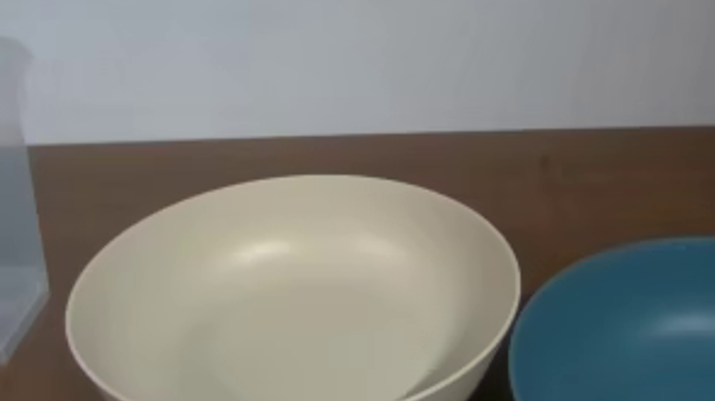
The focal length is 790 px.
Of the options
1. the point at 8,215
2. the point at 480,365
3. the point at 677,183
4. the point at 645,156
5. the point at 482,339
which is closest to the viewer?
the point at 480,365

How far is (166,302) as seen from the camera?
400mm

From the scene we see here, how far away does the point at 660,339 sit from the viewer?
36.7 centimetres

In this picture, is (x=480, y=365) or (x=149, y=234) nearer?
(x=480, y=365)

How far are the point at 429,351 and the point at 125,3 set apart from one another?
362mm

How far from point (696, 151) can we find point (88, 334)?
0.442 meters

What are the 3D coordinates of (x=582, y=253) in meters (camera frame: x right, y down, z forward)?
(0.132, 0.032, 0.456)

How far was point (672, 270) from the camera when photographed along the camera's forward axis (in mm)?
368

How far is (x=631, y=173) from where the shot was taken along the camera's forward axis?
0.544m

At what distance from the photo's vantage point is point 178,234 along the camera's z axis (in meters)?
0.416

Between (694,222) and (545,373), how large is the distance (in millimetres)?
218

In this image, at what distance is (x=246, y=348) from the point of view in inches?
15.35

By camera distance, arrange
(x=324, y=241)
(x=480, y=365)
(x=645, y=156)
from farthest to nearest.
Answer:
(x=645, y=156) → (x=324, y=241) → (x=480, y=365)

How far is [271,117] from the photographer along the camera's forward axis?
62.3 cm

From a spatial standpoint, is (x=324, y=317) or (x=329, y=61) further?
(x=329, y=61)

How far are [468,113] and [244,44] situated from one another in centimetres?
17.8

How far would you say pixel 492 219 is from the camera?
1.628 feet

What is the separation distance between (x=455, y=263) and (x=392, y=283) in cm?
4.2

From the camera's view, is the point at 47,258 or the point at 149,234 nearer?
the point at 149,234

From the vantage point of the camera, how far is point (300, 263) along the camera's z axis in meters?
0.445

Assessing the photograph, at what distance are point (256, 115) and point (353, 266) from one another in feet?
0.728

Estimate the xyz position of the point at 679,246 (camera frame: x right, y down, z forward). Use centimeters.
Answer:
(15.3, 2.2, 36.6)

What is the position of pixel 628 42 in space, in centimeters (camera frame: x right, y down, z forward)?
(20.5, -11.9, 58.6)
